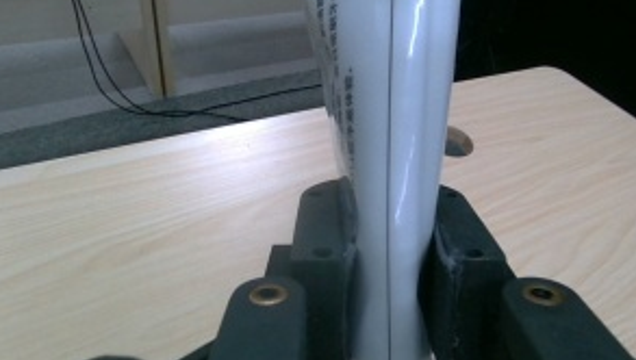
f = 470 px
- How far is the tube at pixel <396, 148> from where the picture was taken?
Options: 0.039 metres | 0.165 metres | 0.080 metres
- 0.080 metres
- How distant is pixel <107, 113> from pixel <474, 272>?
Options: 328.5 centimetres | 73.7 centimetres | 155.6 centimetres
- 155.6 centimetres
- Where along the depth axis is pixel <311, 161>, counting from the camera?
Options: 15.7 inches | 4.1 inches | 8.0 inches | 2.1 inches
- 15.7 inches
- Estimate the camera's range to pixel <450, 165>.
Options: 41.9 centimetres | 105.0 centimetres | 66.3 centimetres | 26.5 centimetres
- 41.9 centimetres
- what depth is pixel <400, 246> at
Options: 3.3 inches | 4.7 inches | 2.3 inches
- 3.3 inches
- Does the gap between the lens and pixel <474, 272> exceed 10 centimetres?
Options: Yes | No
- No
